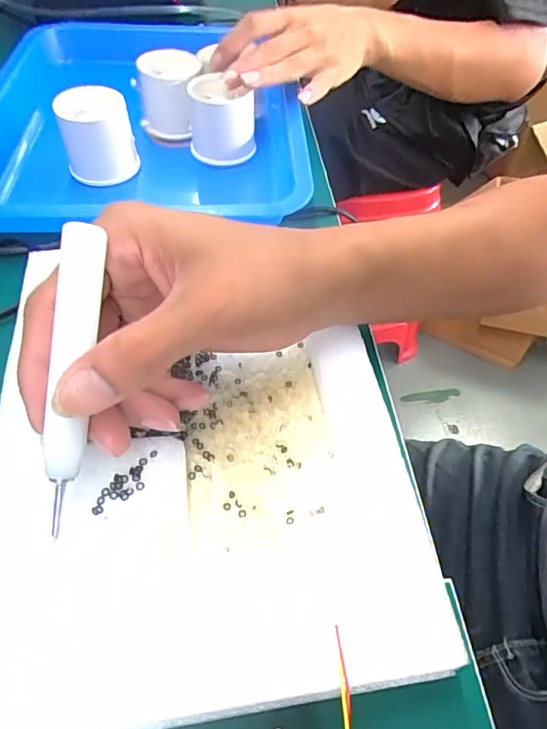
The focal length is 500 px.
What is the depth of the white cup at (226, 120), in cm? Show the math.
Edge pixels: (220, 73), (220, 167)
True size across the line of sight ≈ 7.5 cm
Apparent size = 167 − 73 = 94 px
Depth = focal length × true size / apparent size = 500 × 7.5 / 94 = 39.9 cm
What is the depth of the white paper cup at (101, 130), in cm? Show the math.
Edge pixels: (82, 86), (110, 186)
True size across the line of sight ≈ 7.9 cm
Apparent size = √((110 − 82)² + (186 − 86)²) = 104 px
Depth = focal length × true size / apparent size = 500 × 7.9 / 104 = 38.0 cm
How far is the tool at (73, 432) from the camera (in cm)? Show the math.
Edge pixels: (85, 223), (55, 539)
True size across the line of sight ≈ 12.0 cm
Apparent size = √((85 − 55)² + (539 − 223)²) = 317 px
Depth = focal length × true size / apparent size = 500 × 12.0 / 317 = 18.9 cm
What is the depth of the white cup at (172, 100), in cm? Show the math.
Edge pixels: (168, 49), (168, 141)
True size across the line of sight ≈ 7.7 cm
Apparent size = 141 − 49 = 92 px
Depth = focal length × true size / apparent size = 500 × 7.7 / 92 = 41.8 cm
